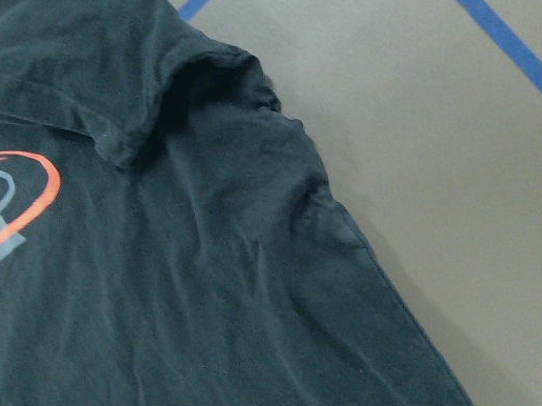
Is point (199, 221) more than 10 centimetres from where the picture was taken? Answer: yes
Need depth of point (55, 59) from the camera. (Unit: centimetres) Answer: 28.4 centimetres
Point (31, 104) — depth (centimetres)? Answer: 29.3 centimetres
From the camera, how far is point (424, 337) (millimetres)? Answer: 256 millimetres
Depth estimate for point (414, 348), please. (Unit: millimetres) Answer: 255 millimetres
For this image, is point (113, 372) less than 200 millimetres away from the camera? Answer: no
